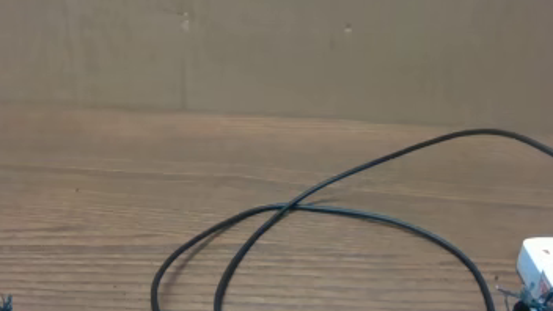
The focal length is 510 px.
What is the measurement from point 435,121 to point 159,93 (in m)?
0.346

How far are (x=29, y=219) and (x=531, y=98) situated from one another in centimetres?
55.3

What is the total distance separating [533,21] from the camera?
1.853 ft

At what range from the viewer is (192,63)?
24.50 inches

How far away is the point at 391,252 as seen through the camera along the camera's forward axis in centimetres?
41.0

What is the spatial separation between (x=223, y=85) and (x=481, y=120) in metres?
0.316

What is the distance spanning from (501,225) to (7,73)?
1.993 feet

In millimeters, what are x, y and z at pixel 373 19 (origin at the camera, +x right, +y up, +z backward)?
(110, 155, -580)

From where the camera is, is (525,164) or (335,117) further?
(335,117)

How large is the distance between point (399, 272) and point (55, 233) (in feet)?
0.913

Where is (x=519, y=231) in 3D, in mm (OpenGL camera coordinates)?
(205, -64, -439)

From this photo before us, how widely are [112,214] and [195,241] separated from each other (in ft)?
0.286

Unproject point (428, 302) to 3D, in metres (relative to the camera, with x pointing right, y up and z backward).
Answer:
(0.106, -0.103, -0.364)

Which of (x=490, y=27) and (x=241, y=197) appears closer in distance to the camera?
(x=241, y=197)

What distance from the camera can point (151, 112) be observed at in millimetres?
644

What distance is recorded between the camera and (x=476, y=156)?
56.0 centimetres

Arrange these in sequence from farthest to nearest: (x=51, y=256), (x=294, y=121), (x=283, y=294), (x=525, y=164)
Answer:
(x=294, y=121) → (x=525, y=164) → (x=51, y=256) → (x=283, y=294)

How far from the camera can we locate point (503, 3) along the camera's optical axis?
1.838ft

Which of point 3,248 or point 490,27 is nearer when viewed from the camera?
point 3,248

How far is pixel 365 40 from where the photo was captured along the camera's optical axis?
1.939 feet

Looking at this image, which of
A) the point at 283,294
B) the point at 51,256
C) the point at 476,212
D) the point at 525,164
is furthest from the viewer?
the point at 525,164

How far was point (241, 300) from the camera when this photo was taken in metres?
0.359

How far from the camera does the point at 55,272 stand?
0.376m
